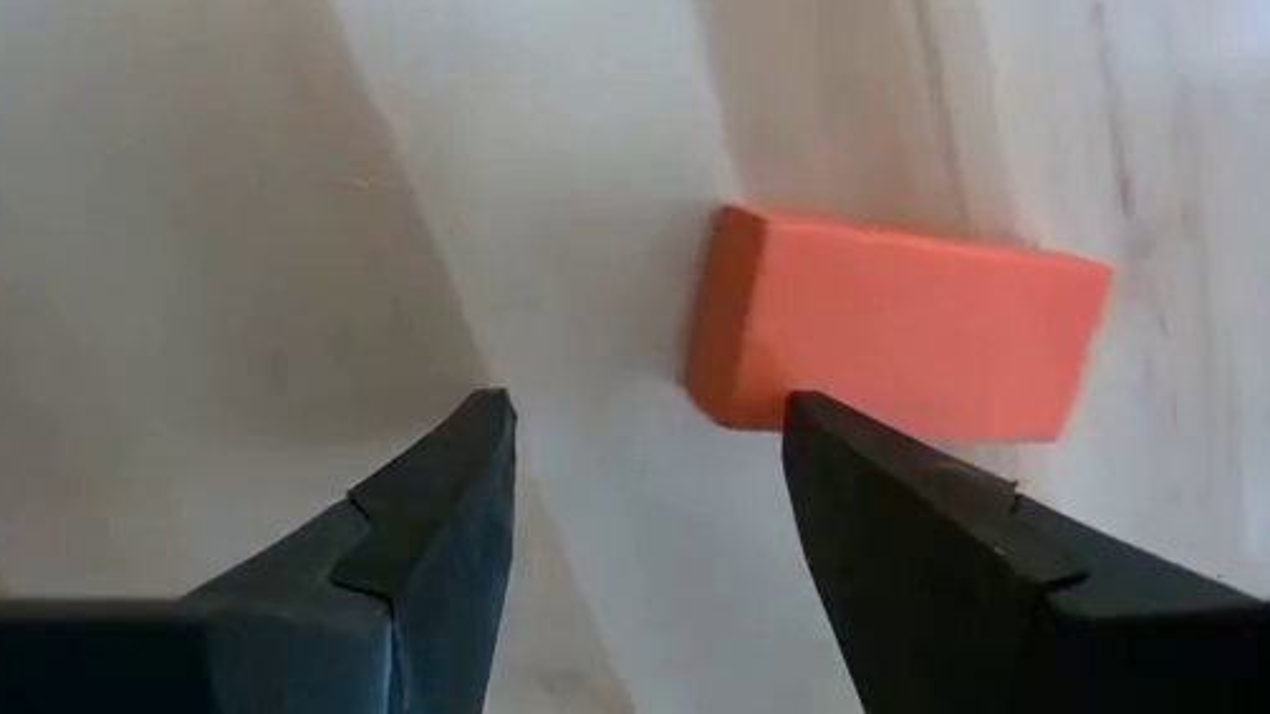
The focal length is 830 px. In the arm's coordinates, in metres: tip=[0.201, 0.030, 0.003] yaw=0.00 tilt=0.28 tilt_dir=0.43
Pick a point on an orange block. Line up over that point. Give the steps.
Orange block: pixel (927, 326)
Spot straight below the gripper: (632, 398)
Error right in the image ≈ 0.041 m
Error up in the image ≈ 0.011 m
Image right, in the arm's axes = (cos(yaw), sin(yaw)) = (cos(0.00), sin(0.00)) = (1.000, 0.000)
Image up, in the arm's axes = (-sin(yaw), cos(yaw)) = (0.000, 1.000)
Move = error right × image right + error up × image up = 0.041 × (1.000, 0.000) + 0.011 × (0.000, 1.000) = (0.041, 0.011) m
Goal = tip + move = (0.201, 0.030) + (0.041, 0.011) = (0.242, 0.041) m
Length of the move = √(0.041² + 0.011²) = 0.042 m
Already lined up (within 0.02 m)? 0.042 ≥ 0.02, so no
